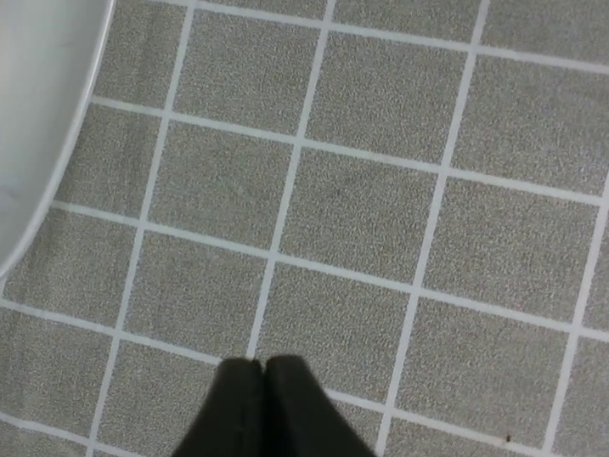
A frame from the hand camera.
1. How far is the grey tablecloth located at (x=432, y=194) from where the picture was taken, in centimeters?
25.9
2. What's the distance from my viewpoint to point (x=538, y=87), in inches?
10.0
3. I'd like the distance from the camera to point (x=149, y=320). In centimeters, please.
27.4
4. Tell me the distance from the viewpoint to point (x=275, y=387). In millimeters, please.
103
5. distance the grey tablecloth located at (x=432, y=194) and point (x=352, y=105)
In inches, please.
1.6
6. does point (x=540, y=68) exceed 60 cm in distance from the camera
no
